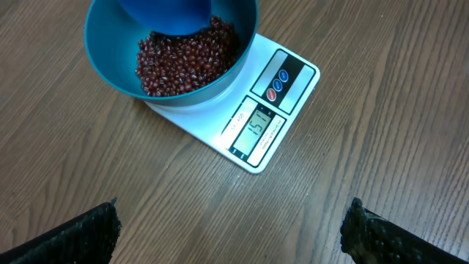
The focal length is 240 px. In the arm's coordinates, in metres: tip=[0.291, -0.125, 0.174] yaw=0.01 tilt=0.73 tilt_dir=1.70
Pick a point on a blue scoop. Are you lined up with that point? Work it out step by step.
Blue scoop: pixel (176, 17)
Going straight down, the gripper lands at: (250, 206)
Offset right in the picture ~ -0.070 m
Offset up in the picture ~ 0.185 m
Picture right, in the arm's axes = (cos(yaw), sin(yaw)) = (cos(0.01), sin(0.01)) = (1.000, 0.010)
Picture up, in the arm's axes = (-sin(yaw), cos(yaw)) = (-0.010, 1.000)
Move = offset right * picture right + offset up * picture up = -0.070 * (1.000, 0.010) + 0.185 * (-0.010, 1.000) = (-0.072, 0.184) m
New position = tip + move = (0.291, -0.125) + (-0.072, 0.184) = (0.219, 0.059) m
Length of the move = sqrt((-0.072)**2 + 0.184**2) = 0.198 m
Lined up (within 0.02 m)? 0.198 >= 0.02, so no
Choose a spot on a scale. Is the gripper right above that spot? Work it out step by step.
Scale: pixel (239, 122)
Going straight down, the gripper lands at: (250, 206)
Offset right in the picture ~ -0.011 m
Offset up in the picture ~ 0.093 m
Picture right, in the arm's axes = (cos(yaw), sin(yaw)) = (cos(0.01), sin(0.01)) = (1.000, 0.010)
Picture up, in the arm's axes = (-sin(yaw), cos(yaw)) = (-0.010, 1.000)
Move = offset right * picture right + offset up * picture up = -0.011 * (1.000, 0.010) + 0.093 * (-0.010, 1.000) = (-0.012, 0.093) m
New position = tip + move = (0.291, -0.125) + (-0.012, 0.093) = (0.279, -0.032) m
Length of the move = sqrt((-0.012)**2 + 0.093**2) = 0.094 m
Lined up (within 0.02 m)? 0.094 >= 0.02, so no
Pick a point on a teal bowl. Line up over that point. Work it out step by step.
Teal bowl: pixel (114, 32)
Going straight down, the gripper lands at: (250, 206)
Offset right in the picture ~ -0.143 m
Offset up in the picture ~ 0.180 m
Picture right, in the arm's axes = (cos(yaw), sin(yaw)) = (cos(0.01), sin(0.01)) = (1.000, 0.010)
Picture up, in the arm's axes = (-sin(yaw), cos(yaw)) = (-0.010, 1.000)
Move = offset right * picture right + offset up * picture up = -0.143 * (1.000, 0.010) + 0.180 * (-0.010, 1.000) = (-0.145, 0.179) m
New position = tip + move = (0.291, -0.125) + (-0.145, 0.179) = (0.146, 0.054) m
Length of the move = sqrt((-0.145)**2 + 0.179**2) = 0.230 m
Already lined up (within 0.02 m)? 0.230 >= 0.02, so no
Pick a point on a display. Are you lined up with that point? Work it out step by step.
Display: pixel (258, 123)
Going straight down, the gripper lands at: (250, 206)
Offset right in the picture ~ 0.010 m
Offset up in the picture ~ 0.092 m
Picture right, in the arm's axes = (cos(yaw), sin(yaw)) = (cos(0.01), sin(0.01)) = (1.000, 0.010)
Picture up, in the arm's axes = (-sin(yaw), cos(yaw)) = (-0.010, 1.000)
Move = offset right * picture right + offset up * picture up = 0.010 * (1.000, 0.010) + 0.092 * (-0.010, 1.000) = (0.009, 0.092) m
New position = tip + move = (0.291, -0.125) + (0.009, 0.092) = (0.300, -0.033) m
Length of the move = sqrt(0.009**2 + 0.092**2) = 0.092 m
Lined up (within 0.02 m)? 0.092 >= 0.02, so no
